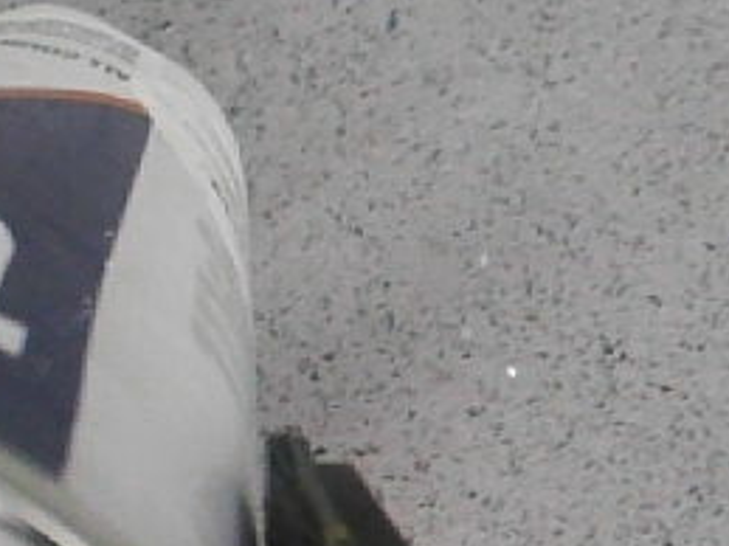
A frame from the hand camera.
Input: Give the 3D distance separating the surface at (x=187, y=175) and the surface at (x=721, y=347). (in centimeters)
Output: 18.7 cm.
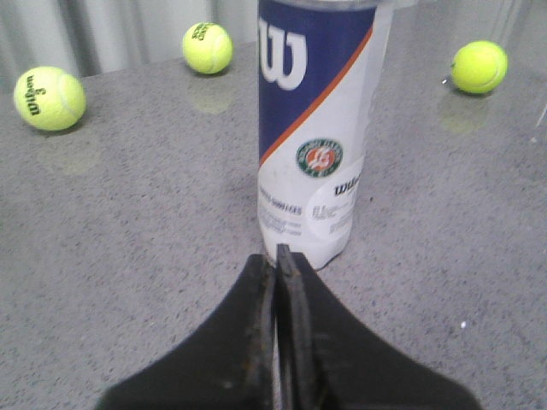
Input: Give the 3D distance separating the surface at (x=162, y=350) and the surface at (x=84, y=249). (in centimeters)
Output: 11.4 cm.
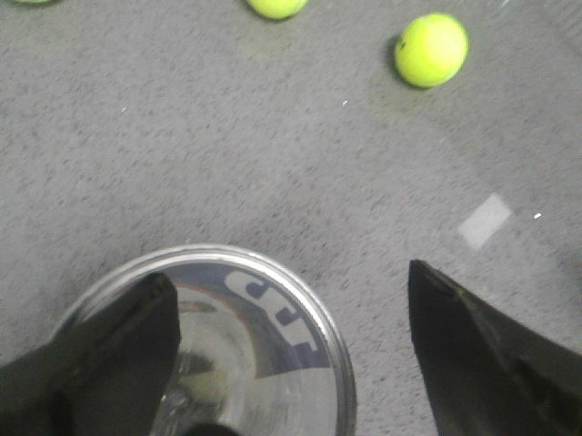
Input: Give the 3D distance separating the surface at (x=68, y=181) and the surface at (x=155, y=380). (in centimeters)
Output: 25.4 cm.
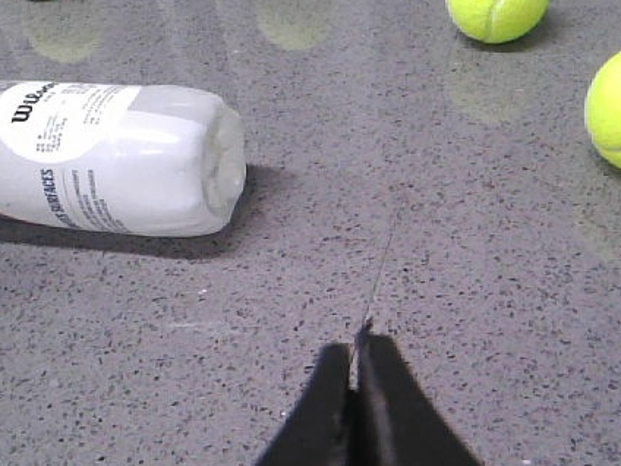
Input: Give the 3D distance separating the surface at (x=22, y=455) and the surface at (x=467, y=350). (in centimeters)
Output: 17.3 cm.
